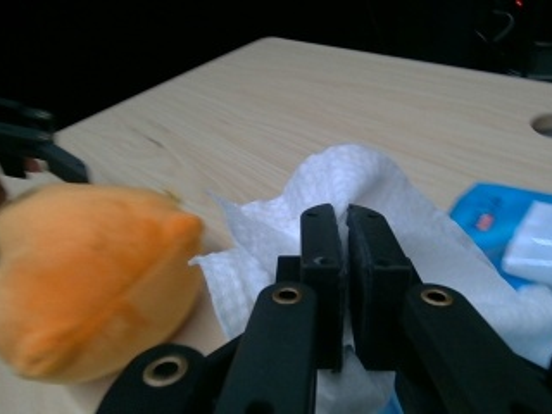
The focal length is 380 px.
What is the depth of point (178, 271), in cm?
22.2
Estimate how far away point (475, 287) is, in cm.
11.4
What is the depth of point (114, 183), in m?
0.42
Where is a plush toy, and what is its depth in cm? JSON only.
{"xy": [90, 285], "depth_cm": 19.0}
